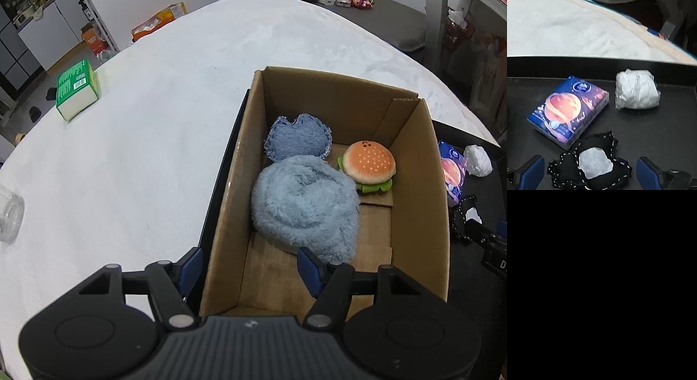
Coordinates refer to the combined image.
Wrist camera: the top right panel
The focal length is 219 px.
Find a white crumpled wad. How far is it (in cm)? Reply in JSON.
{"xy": [635, 90], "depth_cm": 20.8}
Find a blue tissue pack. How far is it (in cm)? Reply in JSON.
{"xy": [568, 113], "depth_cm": 20.6}
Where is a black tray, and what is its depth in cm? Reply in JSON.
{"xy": [686, 137], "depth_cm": 20.2}
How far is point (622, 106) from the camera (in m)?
0.217
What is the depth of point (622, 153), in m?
0.199
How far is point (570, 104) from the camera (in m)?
0.212
